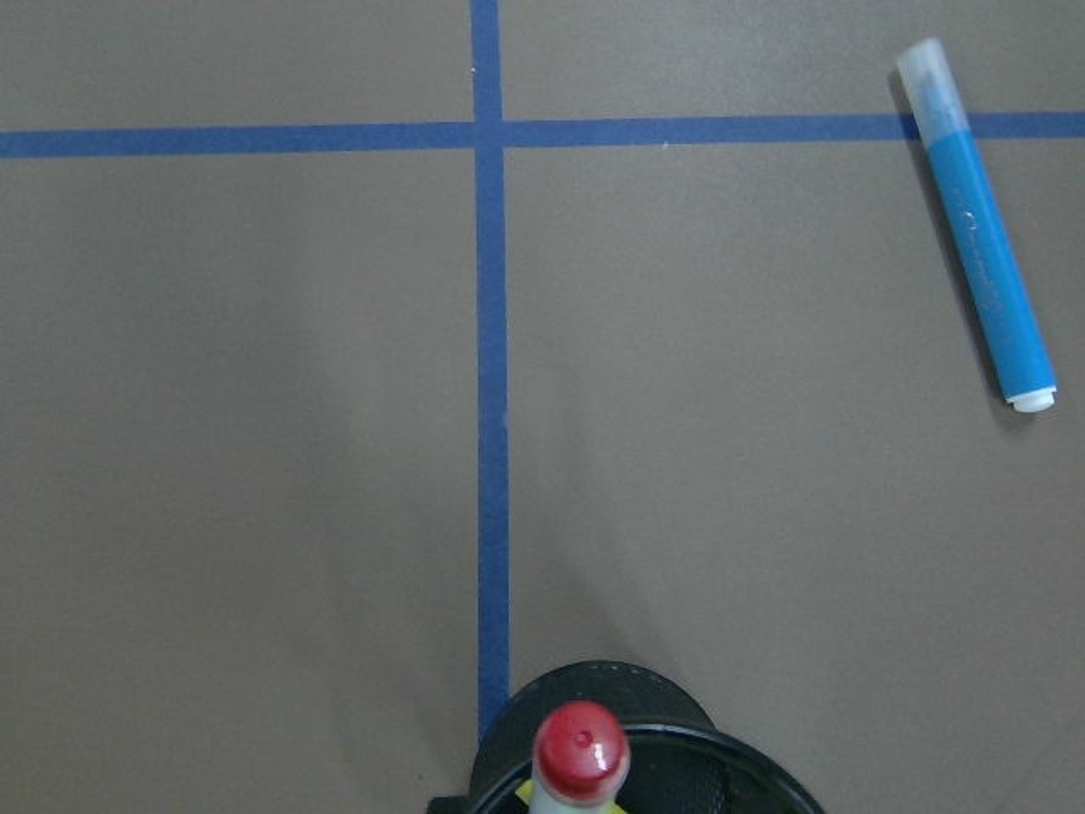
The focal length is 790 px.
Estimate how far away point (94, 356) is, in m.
0.27
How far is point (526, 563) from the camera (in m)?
0.26
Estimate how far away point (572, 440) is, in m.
0.27
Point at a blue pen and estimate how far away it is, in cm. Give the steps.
Position in the image: (1026, 377)
Edges: (919, 43), (1037, 412)
Size in pixels = sqrt((1037 - 919)^2 + (412 - 43)^2) = 387 px
Real size ≈ 13.4 cm
Distance = focal length * real size / size in pixels = 790 * 13.4 / 387 = 27.4 cm
